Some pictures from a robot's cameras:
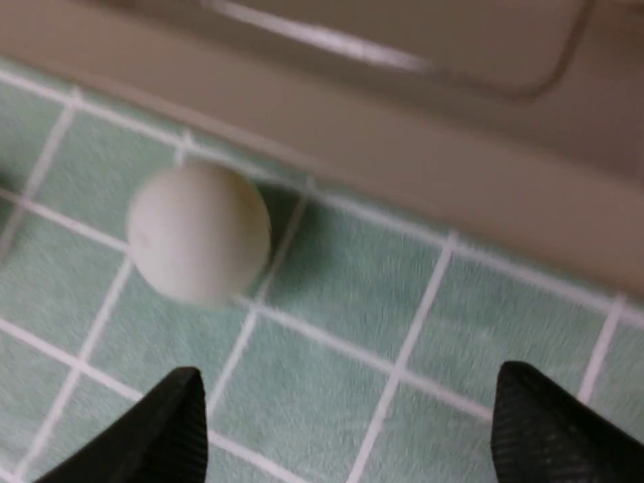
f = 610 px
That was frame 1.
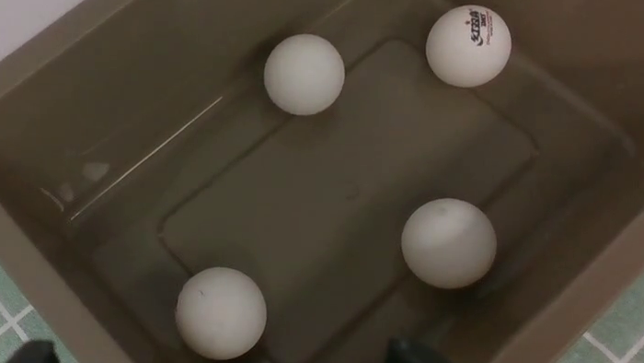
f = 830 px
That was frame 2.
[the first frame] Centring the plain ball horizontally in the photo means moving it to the right.
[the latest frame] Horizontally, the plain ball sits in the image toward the right.
